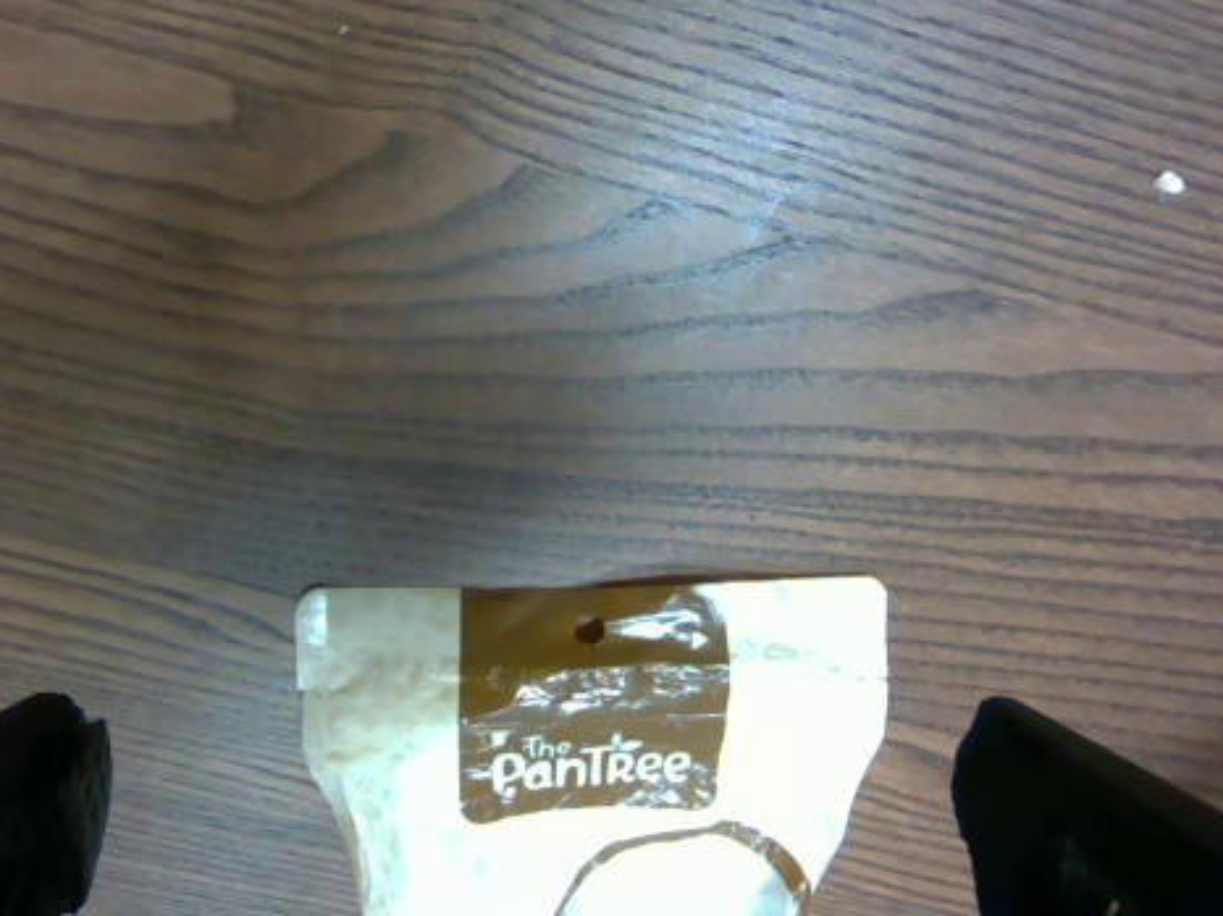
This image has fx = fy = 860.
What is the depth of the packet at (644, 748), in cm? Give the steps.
Actual span ≈ 15.4 cm
Endpoints: (307, 756), (876, 744)
Apparent span = sqrt((876 - 307)^2 + (756 - 744)^2) = 569 px
Depth = focal length * actual span / apparent span = 860 * 15.4 / 569 = 23.3 cm
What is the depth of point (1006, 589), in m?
0.228
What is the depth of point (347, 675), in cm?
22.4
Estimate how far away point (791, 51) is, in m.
0.189
